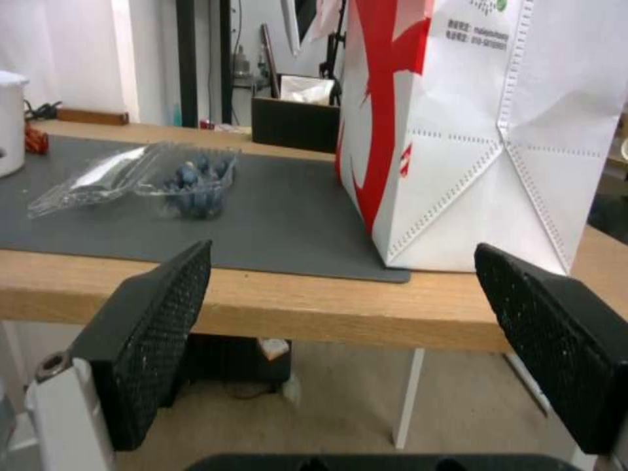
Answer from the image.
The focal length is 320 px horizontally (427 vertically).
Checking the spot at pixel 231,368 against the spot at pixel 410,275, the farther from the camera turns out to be the spot at pixel 231,368.
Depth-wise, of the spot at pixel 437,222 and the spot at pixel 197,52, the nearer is the spot at pixel 437,222.
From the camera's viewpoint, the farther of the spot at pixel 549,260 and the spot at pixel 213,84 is the spot at pixel 213,84.
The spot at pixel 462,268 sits 0.290 m from the camera.
